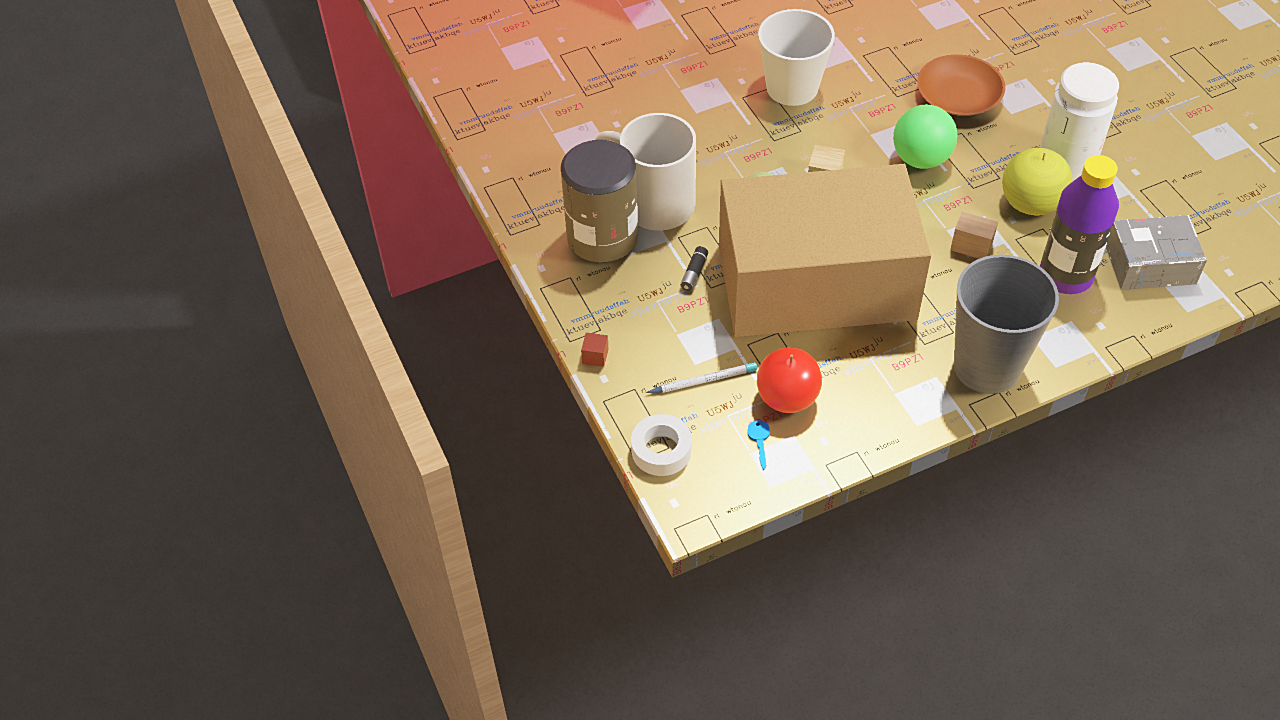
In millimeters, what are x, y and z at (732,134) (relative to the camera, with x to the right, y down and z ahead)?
(101, -247, 1634)

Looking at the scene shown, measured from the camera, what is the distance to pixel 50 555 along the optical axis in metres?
2.31

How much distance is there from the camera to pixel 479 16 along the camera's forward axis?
69.27 inches

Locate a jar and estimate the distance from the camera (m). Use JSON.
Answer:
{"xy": [1080, 114], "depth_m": 1.496}

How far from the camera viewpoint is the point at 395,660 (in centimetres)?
219.4

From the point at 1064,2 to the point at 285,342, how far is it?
1.42 metres

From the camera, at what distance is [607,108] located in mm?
1662

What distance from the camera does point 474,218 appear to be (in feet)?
8.36

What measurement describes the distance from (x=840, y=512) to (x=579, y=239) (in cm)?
97.4

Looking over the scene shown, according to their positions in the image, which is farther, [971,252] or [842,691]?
[842,691]

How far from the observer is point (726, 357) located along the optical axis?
1452 millimetres

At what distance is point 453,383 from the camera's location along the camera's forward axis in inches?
98.13

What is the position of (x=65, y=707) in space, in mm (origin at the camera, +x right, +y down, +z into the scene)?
(-832, 503, 2160)

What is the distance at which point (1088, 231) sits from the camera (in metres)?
1.42

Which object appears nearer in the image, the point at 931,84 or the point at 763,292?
the point at 763,292

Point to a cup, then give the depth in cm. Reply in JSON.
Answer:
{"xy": [1002, 305], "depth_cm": 141.6}

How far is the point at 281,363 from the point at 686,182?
1220 mm

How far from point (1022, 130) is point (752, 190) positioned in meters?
0.37

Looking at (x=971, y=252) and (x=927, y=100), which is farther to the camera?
(x=927, y=100)
